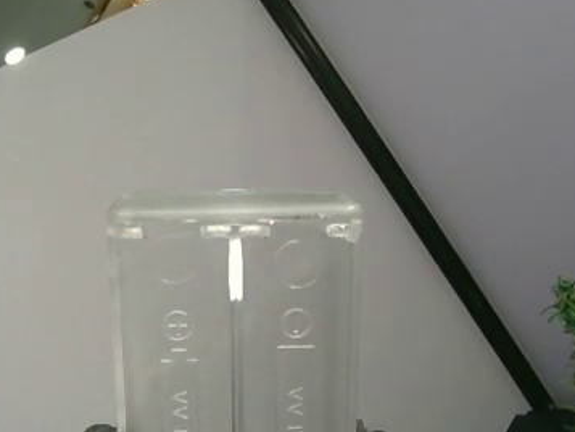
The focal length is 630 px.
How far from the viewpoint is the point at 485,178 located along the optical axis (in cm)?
101.8

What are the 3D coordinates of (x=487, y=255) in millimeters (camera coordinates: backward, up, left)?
(-1094, -68, -335)

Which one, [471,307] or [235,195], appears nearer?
[235,195]

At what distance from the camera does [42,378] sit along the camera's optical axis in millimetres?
706

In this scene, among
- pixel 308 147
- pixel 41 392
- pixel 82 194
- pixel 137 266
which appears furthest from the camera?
pixel 308 147

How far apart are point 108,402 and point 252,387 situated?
0.722 m

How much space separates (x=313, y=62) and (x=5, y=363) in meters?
0.676

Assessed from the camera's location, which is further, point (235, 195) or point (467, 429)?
point (467, 429)

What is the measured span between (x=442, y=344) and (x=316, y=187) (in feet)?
1.144

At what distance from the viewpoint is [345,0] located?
1.012 metres

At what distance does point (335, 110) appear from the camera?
1.089m

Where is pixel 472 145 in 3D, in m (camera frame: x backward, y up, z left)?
(-1.003, 0.107, -0.283)

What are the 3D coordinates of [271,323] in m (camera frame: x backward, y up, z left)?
(-0.081, -0.014, 0.002)

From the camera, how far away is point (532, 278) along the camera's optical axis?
3.489 feet

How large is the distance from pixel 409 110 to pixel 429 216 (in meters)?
0.192

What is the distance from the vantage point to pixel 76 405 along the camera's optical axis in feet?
2.362

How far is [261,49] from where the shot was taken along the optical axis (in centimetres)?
102.8

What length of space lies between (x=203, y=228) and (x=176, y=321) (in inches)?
0.50

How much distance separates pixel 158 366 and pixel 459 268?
109.3cm

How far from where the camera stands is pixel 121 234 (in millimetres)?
80

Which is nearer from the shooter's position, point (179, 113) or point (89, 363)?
point (89, 363)

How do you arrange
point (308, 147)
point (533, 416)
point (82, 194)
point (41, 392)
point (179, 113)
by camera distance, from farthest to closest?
point (533, 416)
point (308, 147)
point (179, 113)
point (82, 194)
point (41, 392)

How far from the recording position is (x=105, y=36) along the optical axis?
871 mm
